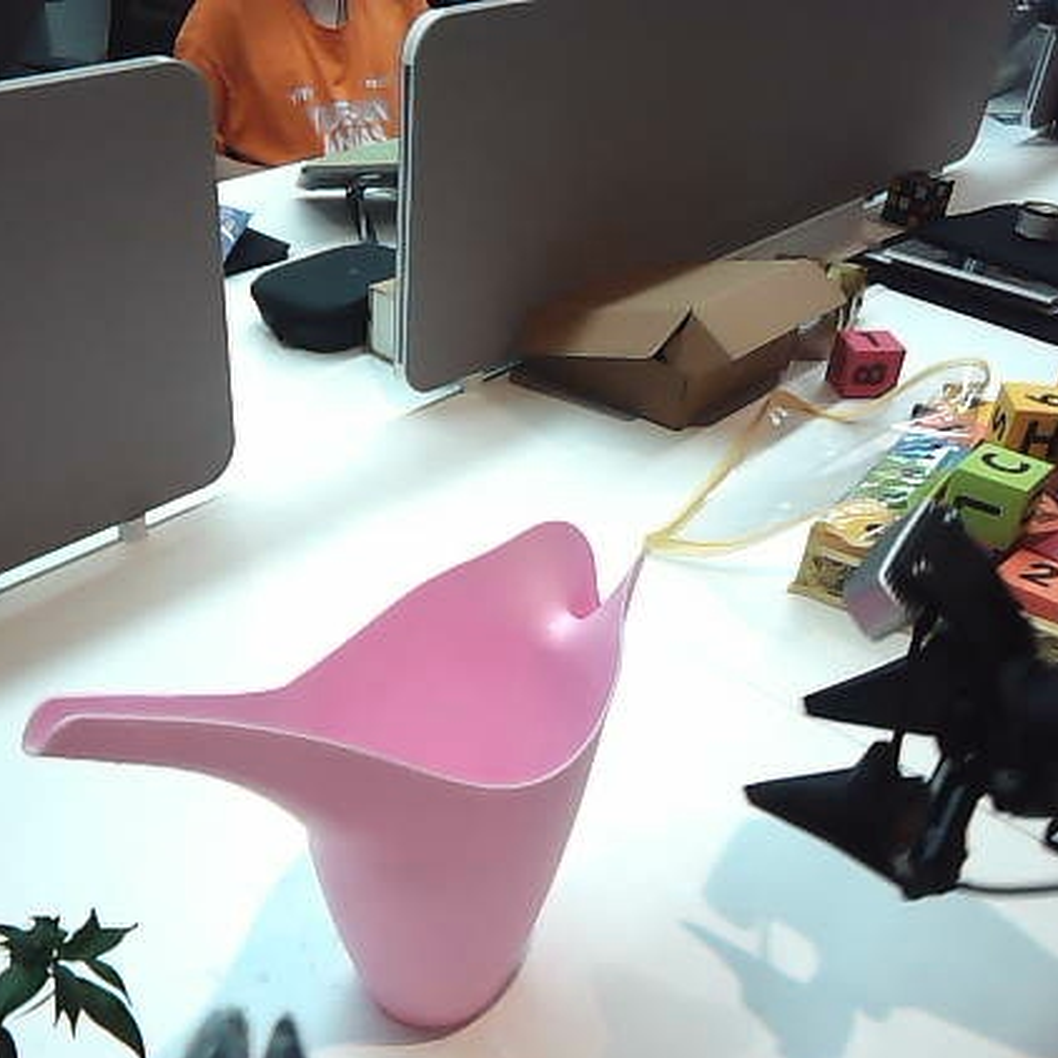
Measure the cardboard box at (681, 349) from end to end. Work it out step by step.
Physical span ≈ 27.7 cm
Opposite edges: (535, 383), (820, 317)
Span in the image = √((820 - 535)² + (383 - 317)²) = 293 px
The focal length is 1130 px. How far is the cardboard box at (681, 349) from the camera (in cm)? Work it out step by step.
Depth = focal length · physical span / span in the image = 1130 · 27.7 / 293 = 106.8 cm
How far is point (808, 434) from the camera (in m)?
1.068
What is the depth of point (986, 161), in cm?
180.1
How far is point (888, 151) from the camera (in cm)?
147.6
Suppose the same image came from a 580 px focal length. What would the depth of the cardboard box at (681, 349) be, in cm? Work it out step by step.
Depth = focal length · physical span / span in the image = 580 · 27.7 / 293 = 54.8 cm
